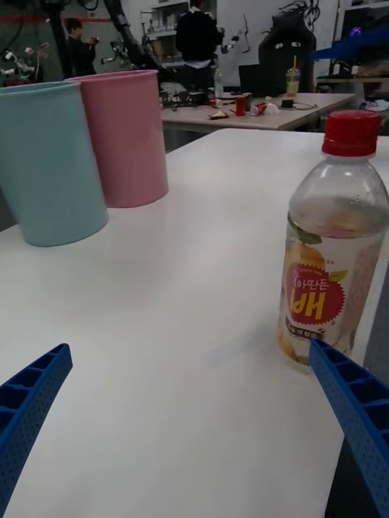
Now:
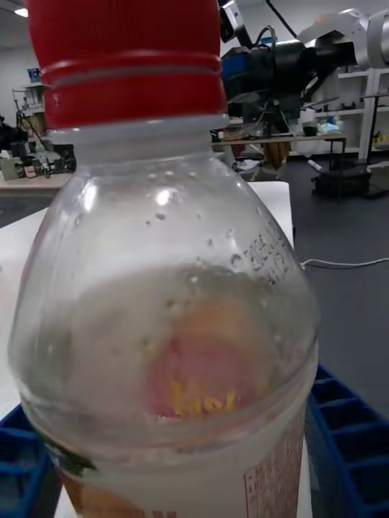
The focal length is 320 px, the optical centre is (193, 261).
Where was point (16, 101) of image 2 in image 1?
[143, 24]
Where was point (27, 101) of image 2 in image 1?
[153, 24]
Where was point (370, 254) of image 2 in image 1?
out of view
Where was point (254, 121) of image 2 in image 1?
out of view
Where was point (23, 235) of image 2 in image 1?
[177, 165]
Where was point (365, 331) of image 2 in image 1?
out of view
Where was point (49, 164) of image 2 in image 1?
[176, 97]
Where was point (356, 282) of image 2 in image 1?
out of view
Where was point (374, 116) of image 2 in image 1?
out of view
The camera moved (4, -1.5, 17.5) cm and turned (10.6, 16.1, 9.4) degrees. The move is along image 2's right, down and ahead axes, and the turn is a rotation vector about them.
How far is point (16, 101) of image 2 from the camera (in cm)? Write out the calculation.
Same point in image 1: (143, 24)
Lens distortion: small
With the camera's turn undone = (143, 24) rotated by (-10.6, -16.1, -9.4) degrees = (21, 105)
Disparity in x = 21 - 16 = 5 px, too small to triangulate
Estimated depth: about 692.0 cm
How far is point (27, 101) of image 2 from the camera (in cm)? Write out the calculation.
Same point in image 1: (153, 24)
Lens distortion: small
With the camera's turn undone = (153, 24) rotated by (-10.6, -16.1, -9.4) degrees = (32, 106)
Disparity in x = 32 - 27 = 5 px, too small to triangulate
Estimated depth: about 697.8 cm
